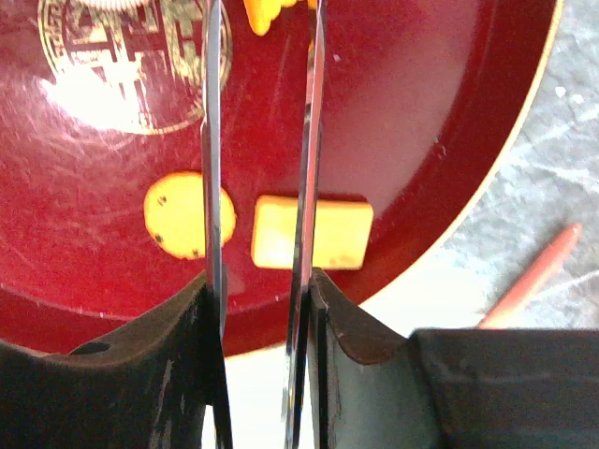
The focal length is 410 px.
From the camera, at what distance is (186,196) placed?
177 millimetres

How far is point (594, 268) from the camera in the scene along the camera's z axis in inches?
9.86

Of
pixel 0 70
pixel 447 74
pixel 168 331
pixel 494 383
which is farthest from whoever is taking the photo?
pixel 447 74

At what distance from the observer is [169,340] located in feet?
0.258

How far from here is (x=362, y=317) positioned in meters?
0.093

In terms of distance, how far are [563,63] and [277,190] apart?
139 millimetres

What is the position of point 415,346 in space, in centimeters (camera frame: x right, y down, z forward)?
(1.0, 1.0, 3.4)

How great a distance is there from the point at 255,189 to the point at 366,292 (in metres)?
0.075

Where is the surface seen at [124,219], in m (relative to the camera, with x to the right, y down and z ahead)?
(-0.082, -0.002, 0.186)

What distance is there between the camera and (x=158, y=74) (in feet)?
0.514

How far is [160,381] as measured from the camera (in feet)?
0.215

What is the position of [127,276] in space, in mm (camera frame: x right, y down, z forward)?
(-87, 26, 202)

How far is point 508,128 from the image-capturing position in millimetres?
166

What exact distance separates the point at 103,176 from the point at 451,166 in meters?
0.156

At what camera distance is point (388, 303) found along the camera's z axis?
0.241m

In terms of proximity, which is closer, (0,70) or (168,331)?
(168,331)

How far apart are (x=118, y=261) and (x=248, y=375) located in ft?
0.371

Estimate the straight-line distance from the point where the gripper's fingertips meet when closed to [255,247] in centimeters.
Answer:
4.7

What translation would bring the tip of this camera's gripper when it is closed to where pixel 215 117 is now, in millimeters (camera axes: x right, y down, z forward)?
(-21, -61, 11)

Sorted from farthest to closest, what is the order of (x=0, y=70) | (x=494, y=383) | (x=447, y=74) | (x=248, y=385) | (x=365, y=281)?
1. (x=248, y=385)
2. (x=365, y=281)
3. (x=447, y=74)
4. (x=0, y=70)
5. (x=494, y=383)

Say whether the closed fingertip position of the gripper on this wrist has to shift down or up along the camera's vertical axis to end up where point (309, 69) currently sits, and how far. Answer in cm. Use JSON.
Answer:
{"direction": "up", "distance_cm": 7.8}

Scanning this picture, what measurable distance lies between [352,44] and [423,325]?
17.2 cm

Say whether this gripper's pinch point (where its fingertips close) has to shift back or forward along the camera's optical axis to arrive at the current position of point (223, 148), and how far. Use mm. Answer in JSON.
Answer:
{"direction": "forward", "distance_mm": 27}

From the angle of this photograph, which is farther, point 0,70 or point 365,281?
point 365,281

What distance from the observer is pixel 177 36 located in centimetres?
15.1

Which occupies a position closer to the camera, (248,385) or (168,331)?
(168,331)

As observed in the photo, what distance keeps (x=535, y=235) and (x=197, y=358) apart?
210 millimetres
